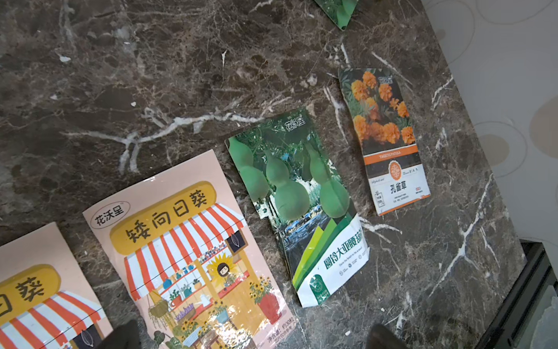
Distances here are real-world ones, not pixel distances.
How much is the distance from the spot at (266, 244) to the spot at (312, 238)? Reply in plain English. -> About 4.8 centimeters, straight-line.
What distance separates the spot at (170, 19) from the camera? Reply in plain English. -> About 24.3 centimeters from the camera.
Between the spot at (170, 19) and the spot at (150, 60), how far is it? Reply in plain English. -> Around 4.7 centimeters.
Could you estimate how far the spot at (150, 60) is from the camera? Reply in plain English. -> Estimated at 22.5 centimeters.
The spot at (79, 0) from the spot at (275, 139), distance? Reply in plain English. -> Around 20.0 centimeters.
Depth of the spot at (275, 139) from the viewer? Reply in plain English. -> Roughly 27.1 centimeters.
farther from camera: the spot at (312, 238) than the spot at (550, 301)? Write 1 for yes and 0 for no. -> 0
Depth to the spot at (79, 0), please. Reply in plain English. -> 20.5 centimeters.
